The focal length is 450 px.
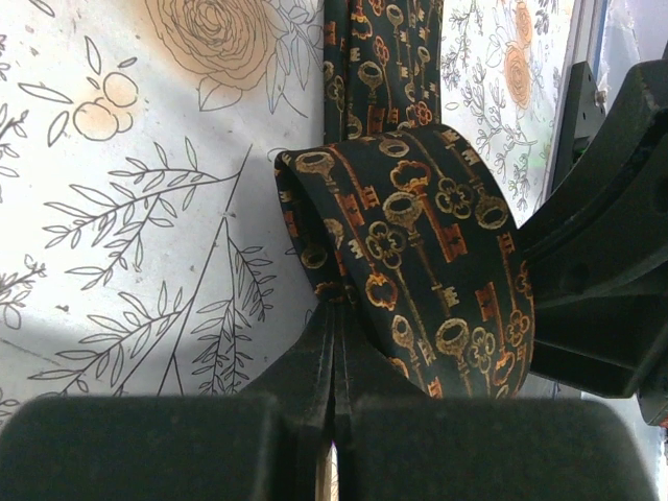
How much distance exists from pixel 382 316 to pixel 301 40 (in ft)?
0.330

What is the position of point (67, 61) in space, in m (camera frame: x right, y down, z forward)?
(-0.060, -0.042, 0.101)

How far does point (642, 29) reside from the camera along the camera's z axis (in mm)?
529

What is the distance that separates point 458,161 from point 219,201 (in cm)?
6.9

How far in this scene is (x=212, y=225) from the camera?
0.126 meters

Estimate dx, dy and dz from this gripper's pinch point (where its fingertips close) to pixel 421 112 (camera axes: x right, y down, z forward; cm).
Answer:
(3.6, -7.9, 4.0)

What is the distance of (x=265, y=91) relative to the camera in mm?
141

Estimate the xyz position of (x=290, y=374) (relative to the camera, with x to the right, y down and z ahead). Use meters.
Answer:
(-0.008, 0.024, 0.087)

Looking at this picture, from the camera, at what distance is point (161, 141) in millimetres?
116

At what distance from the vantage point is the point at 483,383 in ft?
0.392

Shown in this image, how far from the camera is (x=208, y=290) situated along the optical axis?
0.124 m

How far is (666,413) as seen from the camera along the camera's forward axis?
131mm

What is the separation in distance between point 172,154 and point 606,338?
0.142m

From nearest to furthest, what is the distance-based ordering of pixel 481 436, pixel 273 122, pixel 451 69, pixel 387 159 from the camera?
pixel 481 436 → pixel 387 159 → pixel 273 122 → pixel 451 69

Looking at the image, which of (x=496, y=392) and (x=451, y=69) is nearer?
(x=496, y=392)

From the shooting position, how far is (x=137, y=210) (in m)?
0.111

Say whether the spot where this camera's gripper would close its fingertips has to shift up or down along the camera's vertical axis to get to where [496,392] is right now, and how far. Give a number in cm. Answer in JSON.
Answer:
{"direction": "down", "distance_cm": 2.0}

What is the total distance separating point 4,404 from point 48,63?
73 mm

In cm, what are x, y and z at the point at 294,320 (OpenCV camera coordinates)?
(-1.3, 2.3, 14.5)

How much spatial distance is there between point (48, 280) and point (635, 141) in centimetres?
13.8

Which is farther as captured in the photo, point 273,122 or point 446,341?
point 273,122

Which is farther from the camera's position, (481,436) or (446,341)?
(446,341)

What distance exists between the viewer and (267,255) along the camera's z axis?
13.9cm

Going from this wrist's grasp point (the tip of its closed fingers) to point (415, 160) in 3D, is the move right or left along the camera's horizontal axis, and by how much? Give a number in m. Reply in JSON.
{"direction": "right", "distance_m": 0.022}

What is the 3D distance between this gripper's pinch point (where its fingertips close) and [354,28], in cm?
10.1

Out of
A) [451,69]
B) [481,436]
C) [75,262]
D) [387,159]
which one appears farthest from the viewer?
[451,69]

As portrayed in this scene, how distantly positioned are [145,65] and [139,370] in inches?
2.99
